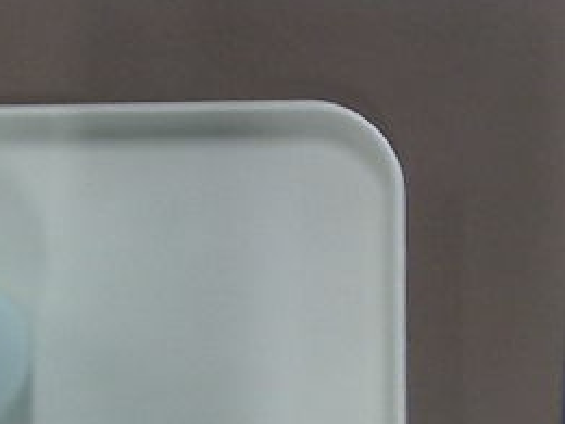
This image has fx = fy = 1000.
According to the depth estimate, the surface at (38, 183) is thirty-six centimetres from the camera.
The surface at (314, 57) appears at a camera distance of thirty-six centimetres.
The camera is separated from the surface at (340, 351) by thirty-six centimetres.
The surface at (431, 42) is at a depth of thirty-six centimetres.
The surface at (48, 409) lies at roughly thirty-six centimetres from the camera.
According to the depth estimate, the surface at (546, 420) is thirty-six centimetres from the camera.
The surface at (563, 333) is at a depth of thirty-six centimetres.
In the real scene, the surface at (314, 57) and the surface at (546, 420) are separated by fifteen centimetres, point to point.
